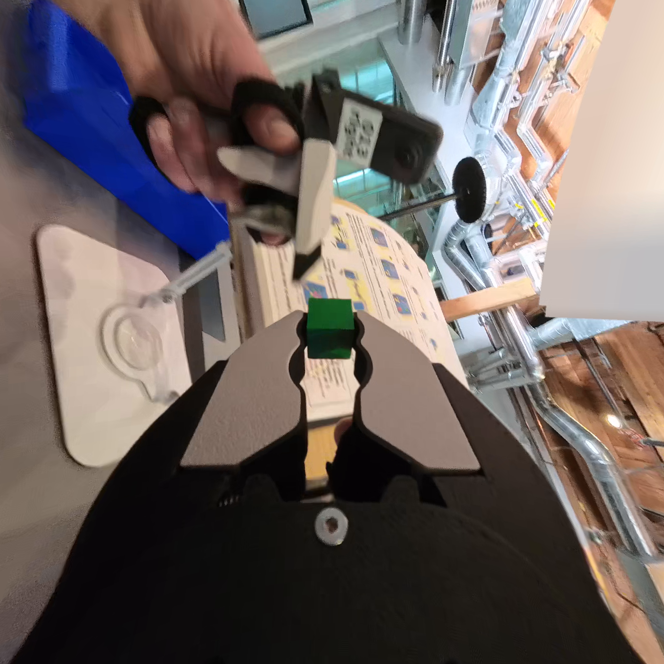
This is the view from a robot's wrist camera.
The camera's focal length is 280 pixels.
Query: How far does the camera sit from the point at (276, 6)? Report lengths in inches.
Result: 52 in
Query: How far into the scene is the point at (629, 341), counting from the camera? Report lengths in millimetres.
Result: 2430 mm
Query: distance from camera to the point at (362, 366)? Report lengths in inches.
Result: 4 in
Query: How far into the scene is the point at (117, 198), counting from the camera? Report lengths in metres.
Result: 0.35 m
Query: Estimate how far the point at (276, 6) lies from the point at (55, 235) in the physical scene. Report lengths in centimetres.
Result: 180 cm
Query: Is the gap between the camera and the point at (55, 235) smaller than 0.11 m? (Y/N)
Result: N
